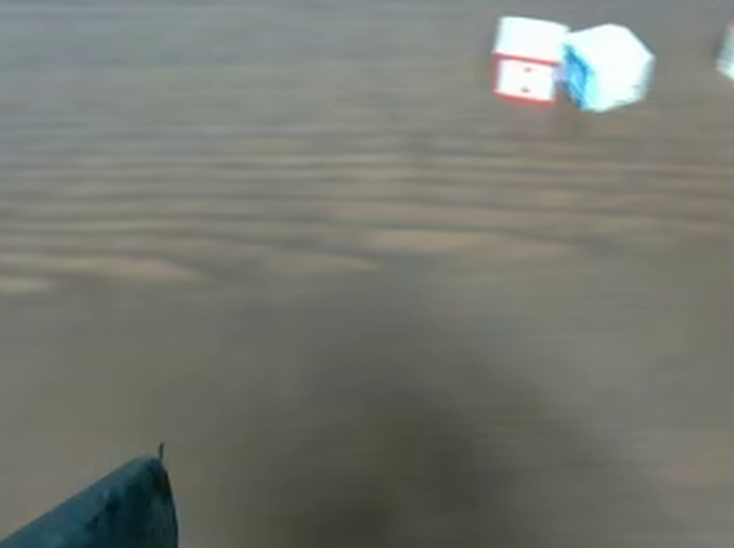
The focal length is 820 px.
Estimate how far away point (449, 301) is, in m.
0.35
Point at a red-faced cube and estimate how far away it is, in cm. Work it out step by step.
Position in the image: (529, 41)
Edge pixels: (518, 101), (534, 20)
Size in the image = √((534 − 518)² + (101 − 20)²) = 83 px
Actual size ≈ 4.2 cm
Distance = focal length × actual size / size in the image = 820 × 4.2 / 83 = 41.5 cm
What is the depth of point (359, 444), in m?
0.30
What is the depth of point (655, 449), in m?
0.31
